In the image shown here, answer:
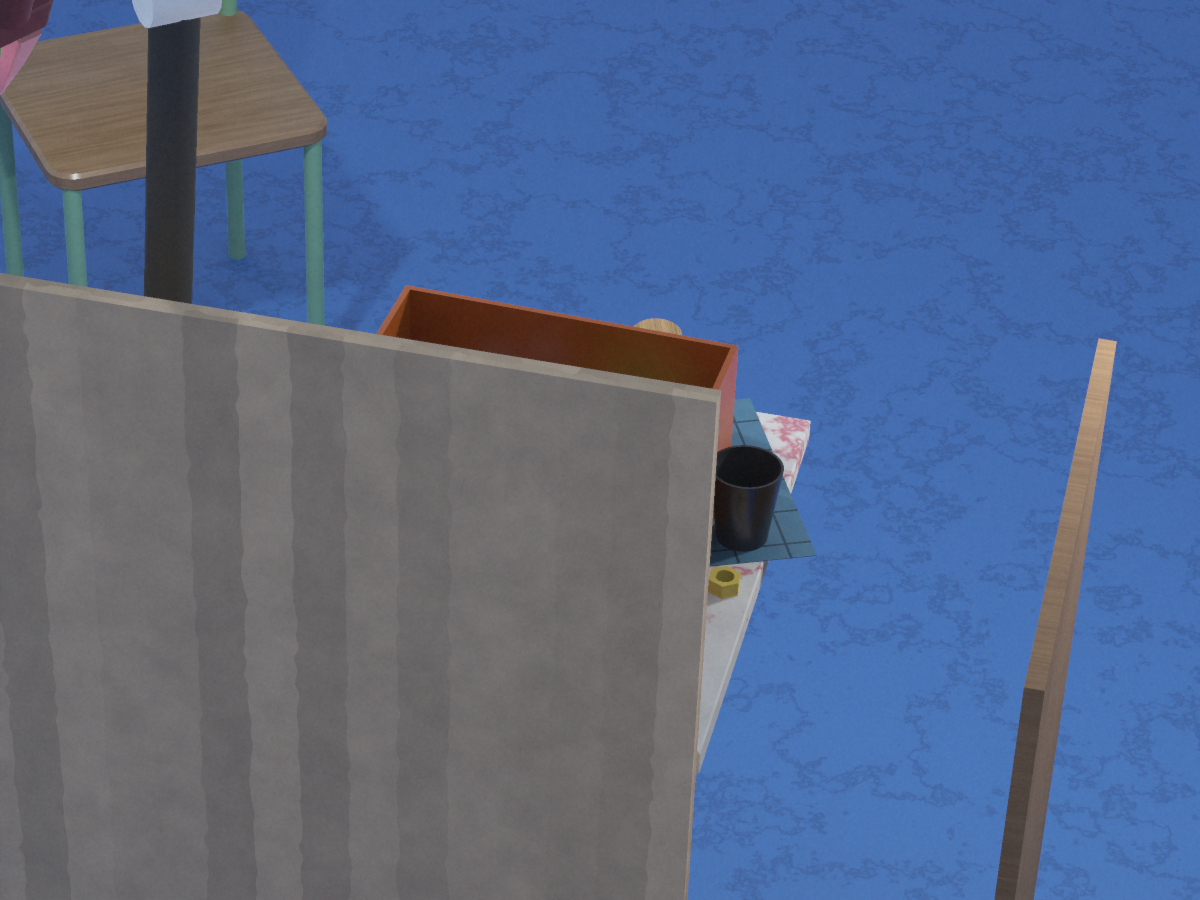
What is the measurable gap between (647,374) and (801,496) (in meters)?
1.460

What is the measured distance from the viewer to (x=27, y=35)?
11.902ft

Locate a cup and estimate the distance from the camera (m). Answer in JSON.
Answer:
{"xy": [745, 496], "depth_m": 3.547}

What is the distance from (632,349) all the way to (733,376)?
117 mm

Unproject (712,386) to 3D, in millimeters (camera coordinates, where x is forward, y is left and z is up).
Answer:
(3655, -123, 70)

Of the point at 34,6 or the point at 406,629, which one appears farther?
the point at 34,6

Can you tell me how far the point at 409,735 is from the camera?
3.279 metres

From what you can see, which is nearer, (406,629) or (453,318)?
(406,629)

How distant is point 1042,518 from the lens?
5.074 metres

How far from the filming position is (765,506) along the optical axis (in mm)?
3566

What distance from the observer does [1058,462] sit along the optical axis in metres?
5.194

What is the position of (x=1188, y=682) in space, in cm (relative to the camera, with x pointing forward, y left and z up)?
(476.5, -84.1, -33.2)

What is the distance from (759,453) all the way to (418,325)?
417 millimetres

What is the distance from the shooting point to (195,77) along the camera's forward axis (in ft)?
10.145

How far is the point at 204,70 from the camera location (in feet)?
16.989

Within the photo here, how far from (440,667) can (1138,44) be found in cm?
344.9

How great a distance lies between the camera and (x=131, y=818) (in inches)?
135.26

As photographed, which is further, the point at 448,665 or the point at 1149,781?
the point at 1149,781
